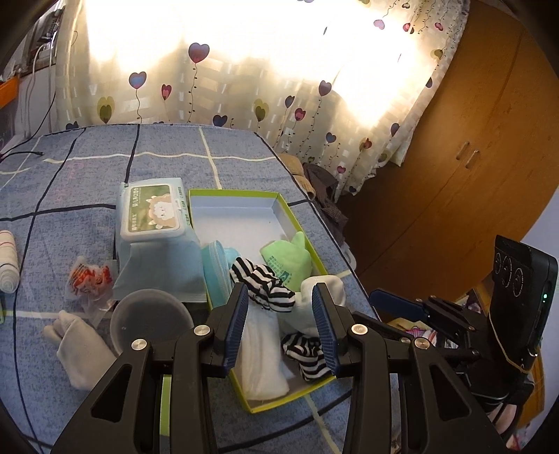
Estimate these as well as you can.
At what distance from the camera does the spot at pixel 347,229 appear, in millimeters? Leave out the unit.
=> 1117
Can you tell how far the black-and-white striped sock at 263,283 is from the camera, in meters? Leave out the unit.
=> 0.199
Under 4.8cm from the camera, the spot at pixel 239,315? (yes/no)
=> No
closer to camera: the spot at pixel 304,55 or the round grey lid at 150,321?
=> round grey lid at 150,321
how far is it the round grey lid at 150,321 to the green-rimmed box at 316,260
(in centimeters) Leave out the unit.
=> 21.8
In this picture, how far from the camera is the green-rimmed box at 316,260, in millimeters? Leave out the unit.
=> 290
